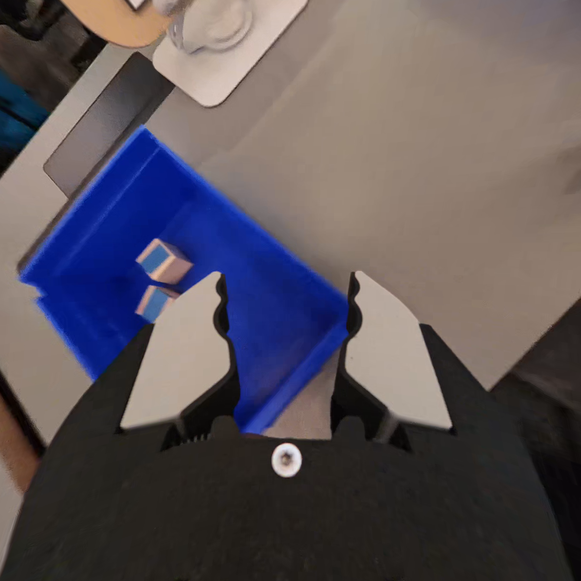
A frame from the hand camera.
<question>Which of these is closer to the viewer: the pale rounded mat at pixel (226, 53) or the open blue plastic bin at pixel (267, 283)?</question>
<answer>I'd say the open blue plastic bin.</answer>
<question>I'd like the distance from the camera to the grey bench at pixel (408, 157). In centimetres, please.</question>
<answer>29.0 centimetres from the camera.</answer>
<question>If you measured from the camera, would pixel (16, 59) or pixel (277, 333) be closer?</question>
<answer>Pixel (277, 333) is closer.</answer>
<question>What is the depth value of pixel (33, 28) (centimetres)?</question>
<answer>Approximately 88.1 centimetres.</answer>
